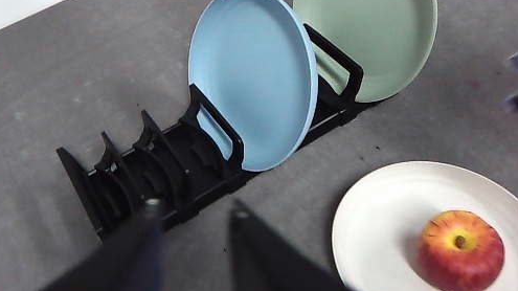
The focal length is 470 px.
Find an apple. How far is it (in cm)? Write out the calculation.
Pixel: (460, 249)
Edges: (442, 289), (478, 216)
Span in pixels = √((478 − 442)² + (289 − 216)²) = 81 px
True span ≈ 7.2 cm
Depth = focal length × true span ÷ span in pixels = 470 × 7.2 ÷ 81 = 41.8 cm
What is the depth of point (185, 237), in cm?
52.2
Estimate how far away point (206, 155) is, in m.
0.563
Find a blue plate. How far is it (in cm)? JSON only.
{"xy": [253, 66], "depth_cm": 52.9}
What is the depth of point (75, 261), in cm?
52.1
